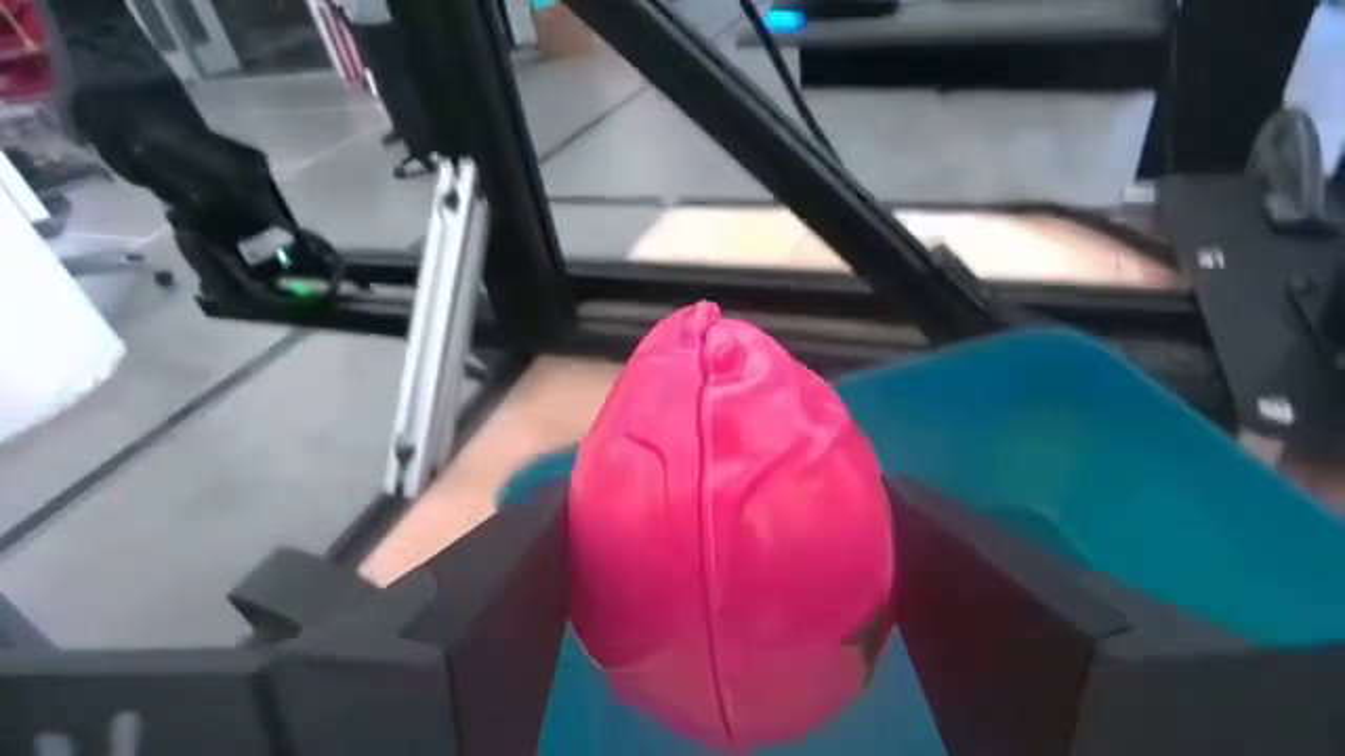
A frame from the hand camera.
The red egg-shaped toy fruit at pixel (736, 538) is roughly 4.8 centimetres across.
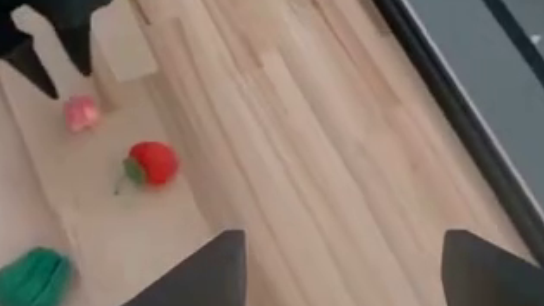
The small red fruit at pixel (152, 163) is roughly 4.4 centimetres across.
